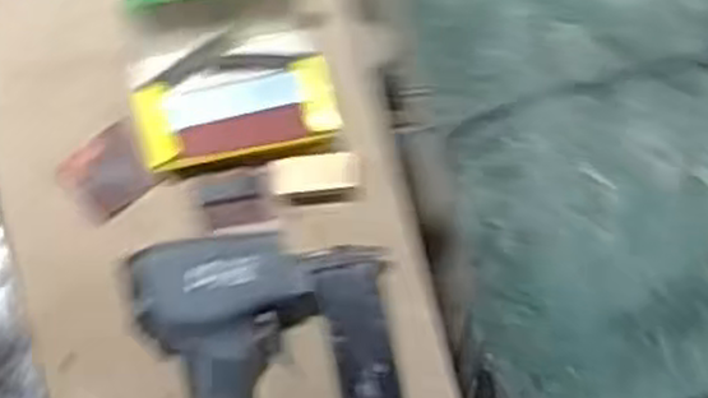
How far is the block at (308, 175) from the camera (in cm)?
64.8
